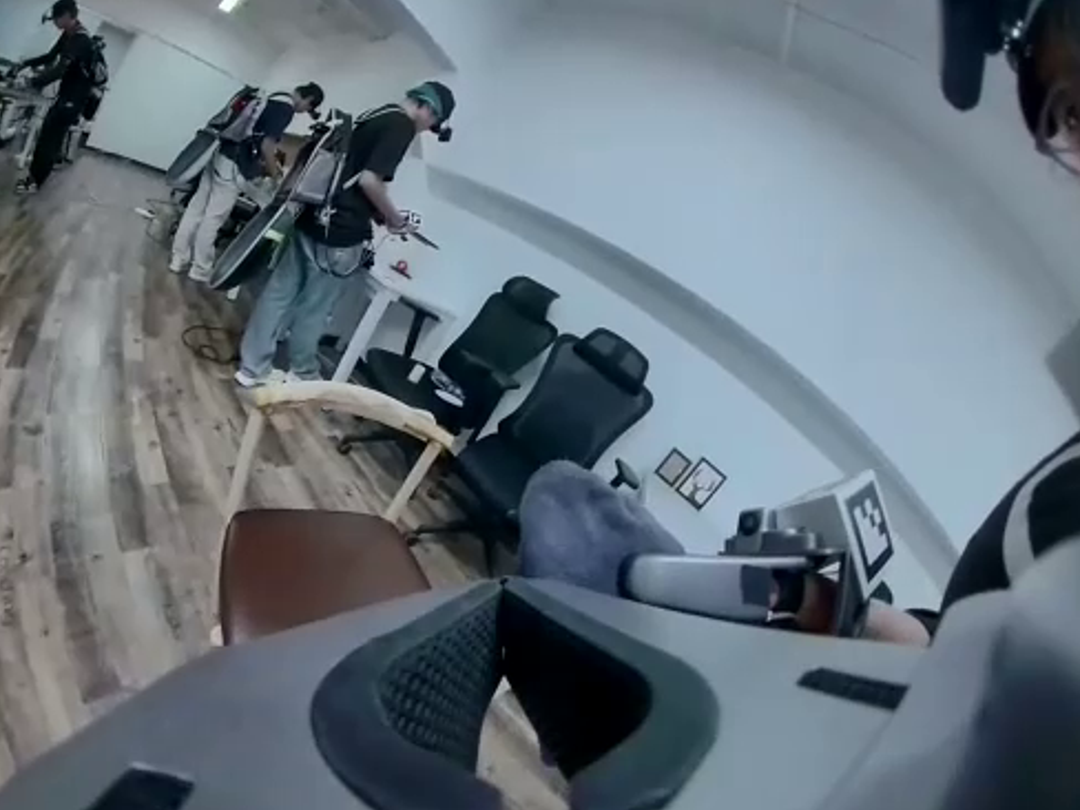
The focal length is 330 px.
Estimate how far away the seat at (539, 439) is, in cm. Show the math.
Actual size ≈ 113.0 cm
Edge pixels: (449, 531), (632, 346)
Size in pixels = √((632 − 449)² + (531 − 346)²) = 260 px
Distance from the camera = focal length × actual size / size in pixels = 330 × 113.0 / 260 = 143.4 cm
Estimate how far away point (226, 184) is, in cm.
152.9
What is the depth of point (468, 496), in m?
1.786
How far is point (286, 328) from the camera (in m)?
1.416
